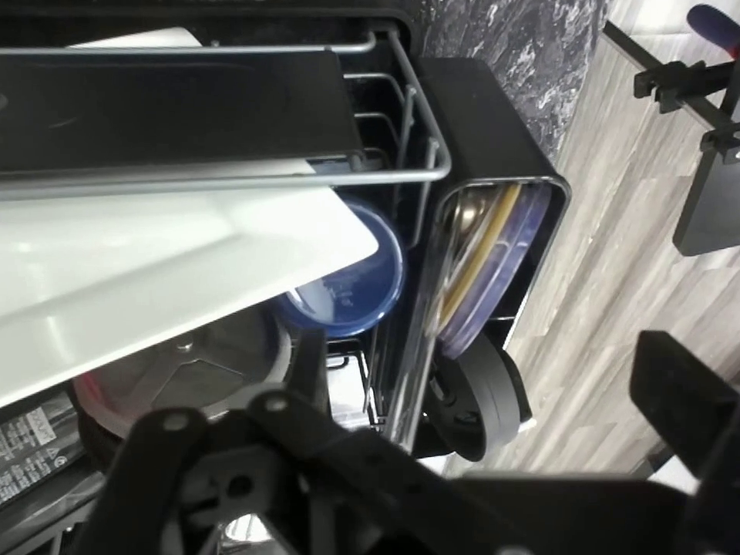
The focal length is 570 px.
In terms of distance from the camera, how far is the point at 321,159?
22.3 cm

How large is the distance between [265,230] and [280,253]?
17 mm

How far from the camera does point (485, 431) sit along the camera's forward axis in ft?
0.96

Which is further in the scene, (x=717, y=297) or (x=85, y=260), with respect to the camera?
(x=717, y=297)

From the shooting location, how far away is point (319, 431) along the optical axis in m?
0.10

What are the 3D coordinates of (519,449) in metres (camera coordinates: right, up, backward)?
(0.914, -1.051, -3.434)

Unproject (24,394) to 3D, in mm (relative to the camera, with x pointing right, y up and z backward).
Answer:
(-92, -31, -152)

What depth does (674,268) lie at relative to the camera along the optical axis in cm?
226.7

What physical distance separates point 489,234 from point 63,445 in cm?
26.8

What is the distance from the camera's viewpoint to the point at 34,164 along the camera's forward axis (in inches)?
8.22

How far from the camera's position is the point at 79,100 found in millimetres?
236

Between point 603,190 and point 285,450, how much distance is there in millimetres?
1949

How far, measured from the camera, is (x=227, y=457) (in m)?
0.11

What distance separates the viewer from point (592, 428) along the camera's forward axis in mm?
3380

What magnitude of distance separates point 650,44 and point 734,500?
5.168 ft

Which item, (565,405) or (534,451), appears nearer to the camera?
(565,405)

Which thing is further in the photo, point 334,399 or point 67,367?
point 334,399
